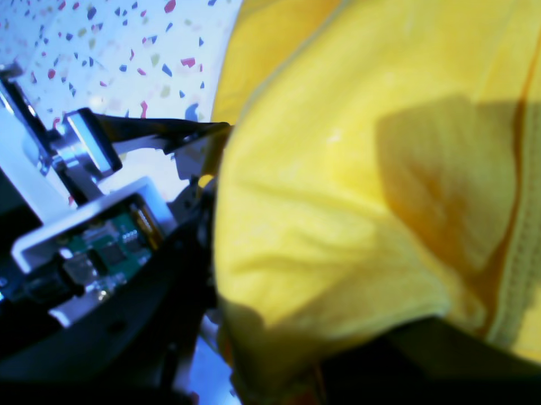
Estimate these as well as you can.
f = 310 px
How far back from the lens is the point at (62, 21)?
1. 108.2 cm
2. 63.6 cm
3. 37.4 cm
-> 3.
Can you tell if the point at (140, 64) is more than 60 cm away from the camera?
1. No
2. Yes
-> 1.
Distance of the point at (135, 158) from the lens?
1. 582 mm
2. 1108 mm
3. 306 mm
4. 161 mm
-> 3.
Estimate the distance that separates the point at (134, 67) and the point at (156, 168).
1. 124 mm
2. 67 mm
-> 1.
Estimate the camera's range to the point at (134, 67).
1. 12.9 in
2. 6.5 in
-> 1.
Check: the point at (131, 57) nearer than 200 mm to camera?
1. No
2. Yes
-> 1.
